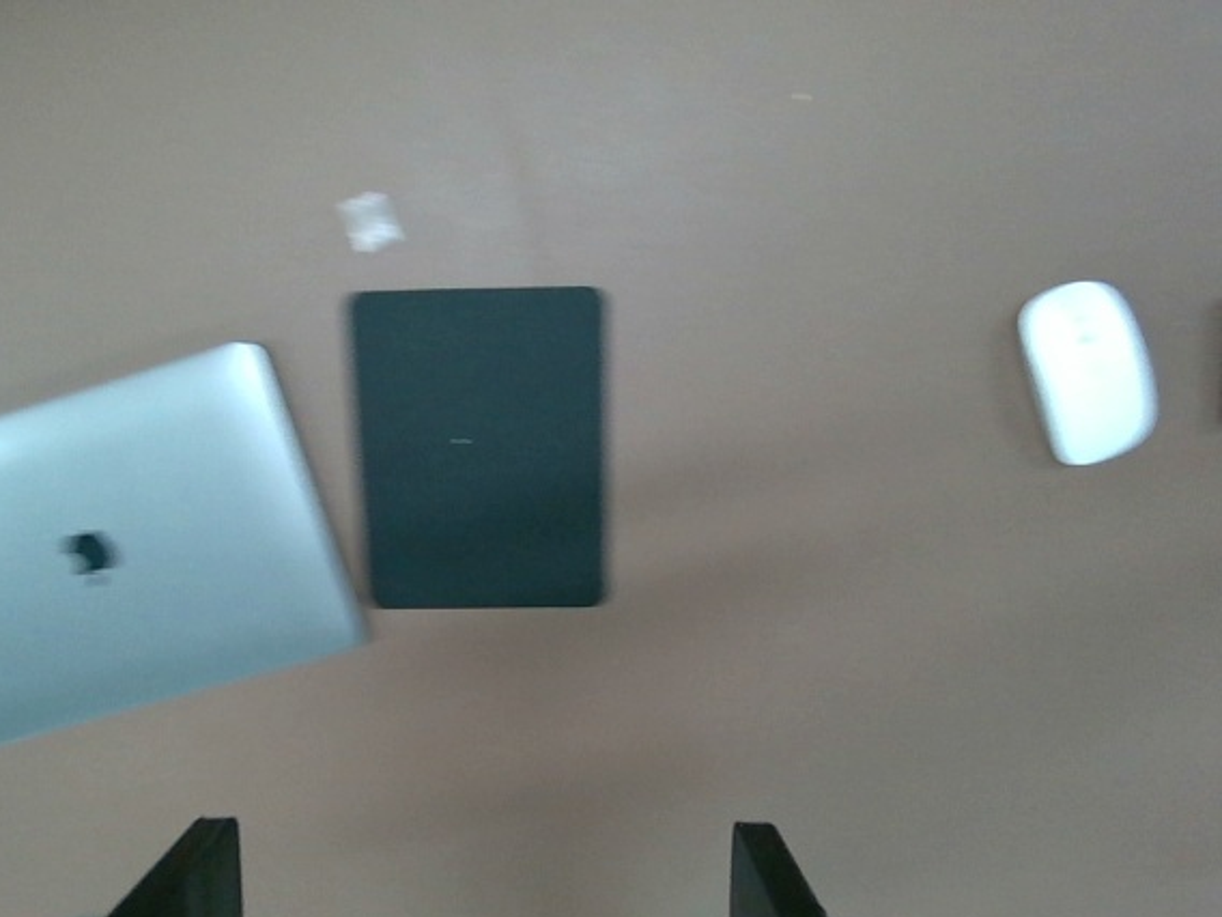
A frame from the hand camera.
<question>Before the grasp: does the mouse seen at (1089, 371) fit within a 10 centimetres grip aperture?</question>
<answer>yes</answer>
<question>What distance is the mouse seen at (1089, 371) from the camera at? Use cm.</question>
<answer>49.6 centimetres</answer>
